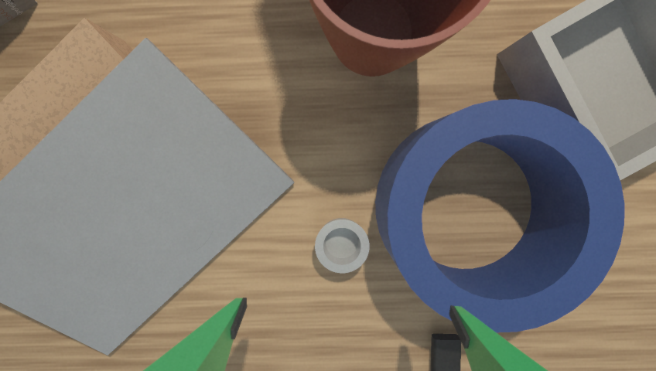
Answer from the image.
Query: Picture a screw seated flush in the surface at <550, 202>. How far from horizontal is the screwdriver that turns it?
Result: about 0 deg
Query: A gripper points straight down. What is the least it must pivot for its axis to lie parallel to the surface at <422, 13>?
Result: about 9 deg
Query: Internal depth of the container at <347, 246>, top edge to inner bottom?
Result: about 0.4 inches
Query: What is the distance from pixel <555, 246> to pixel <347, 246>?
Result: about 4.2 inches
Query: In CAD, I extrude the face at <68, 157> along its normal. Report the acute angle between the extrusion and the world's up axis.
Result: about 23 deg
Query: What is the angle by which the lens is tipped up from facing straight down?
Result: about 4 deg
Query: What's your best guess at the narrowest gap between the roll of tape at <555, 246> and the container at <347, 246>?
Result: about 0.3 inches
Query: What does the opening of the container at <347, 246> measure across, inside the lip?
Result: about 0.8 inches
